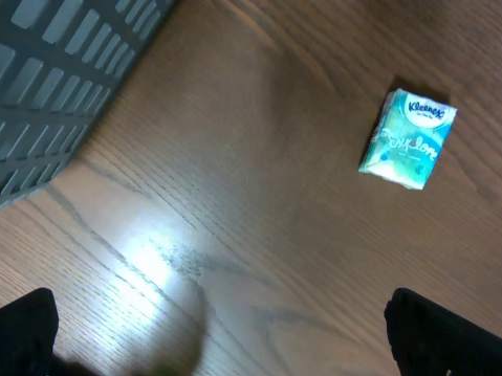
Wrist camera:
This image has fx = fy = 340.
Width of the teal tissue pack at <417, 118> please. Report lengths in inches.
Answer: 2.1in
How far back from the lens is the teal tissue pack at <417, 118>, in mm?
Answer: 280mm
